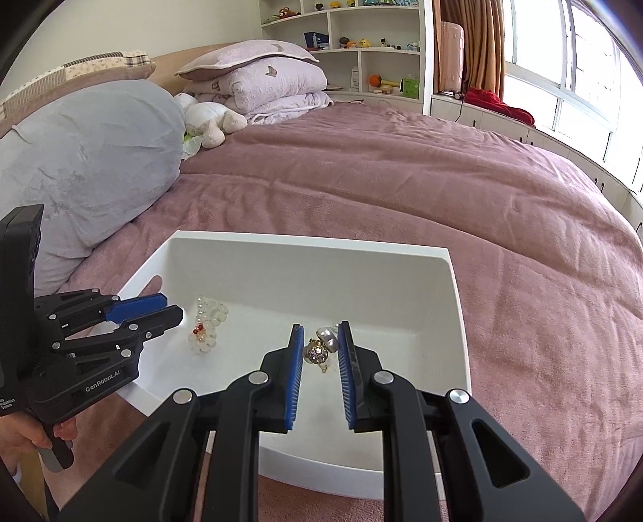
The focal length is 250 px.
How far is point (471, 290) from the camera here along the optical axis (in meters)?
0.26

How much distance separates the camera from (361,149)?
550 mm

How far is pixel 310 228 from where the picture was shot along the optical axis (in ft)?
1.25

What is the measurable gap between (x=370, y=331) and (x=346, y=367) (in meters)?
0.17

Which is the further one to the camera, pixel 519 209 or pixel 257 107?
pixel 257 107

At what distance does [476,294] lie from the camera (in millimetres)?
258

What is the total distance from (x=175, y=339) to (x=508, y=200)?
0.59 meters

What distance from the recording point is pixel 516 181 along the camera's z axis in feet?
1.30

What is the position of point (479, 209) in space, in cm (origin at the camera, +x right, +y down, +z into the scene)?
(27.5, -10.0, 35.9)

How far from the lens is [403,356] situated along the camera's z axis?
8.92 inches

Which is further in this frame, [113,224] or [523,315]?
[113,224]

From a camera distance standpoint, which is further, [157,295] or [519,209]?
[519,209]

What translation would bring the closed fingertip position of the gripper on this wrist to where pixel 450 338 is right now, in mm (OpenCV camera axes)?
(86, 12, 16)

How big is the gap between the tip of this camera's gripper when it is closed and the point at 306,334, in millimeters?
130

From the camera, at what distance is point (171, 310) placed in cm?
16.4

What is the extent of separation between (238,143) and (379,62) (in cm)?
106.0

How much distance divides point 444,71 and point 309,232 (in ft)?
5.76

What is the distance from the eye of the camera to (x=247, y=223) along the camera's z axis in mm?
414

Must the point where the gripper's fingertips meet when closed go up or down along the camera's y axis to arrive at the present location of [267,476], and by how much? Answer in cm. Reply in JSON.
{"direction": "down", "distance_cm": 5.8}

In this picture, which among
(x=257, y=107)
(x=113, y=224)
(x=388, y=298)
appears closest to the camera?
(x=388, y=298)

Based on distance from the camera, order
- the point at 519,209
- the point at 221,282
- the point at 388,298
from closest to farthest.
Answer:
the point at 388,298
the point at 221,282
the point at 519,209

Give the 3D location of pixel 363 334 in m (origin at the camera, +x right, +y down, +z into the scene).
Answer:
(0.044, 0.070, 0.250)

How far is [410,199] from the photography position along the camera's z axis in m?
0.40

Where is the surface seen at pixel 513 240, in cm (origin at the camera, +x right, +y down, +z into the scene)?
(31.4, -4.3, 31.2)

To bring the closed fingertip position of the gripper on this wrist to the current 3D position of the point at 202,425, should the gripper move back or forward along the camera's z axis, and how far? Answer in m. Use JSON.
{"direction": "back", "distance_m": 0.070}

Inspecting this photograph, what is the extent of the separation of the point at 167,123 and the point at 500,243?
0.71 m

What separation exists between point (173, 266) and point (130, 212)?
368 mm
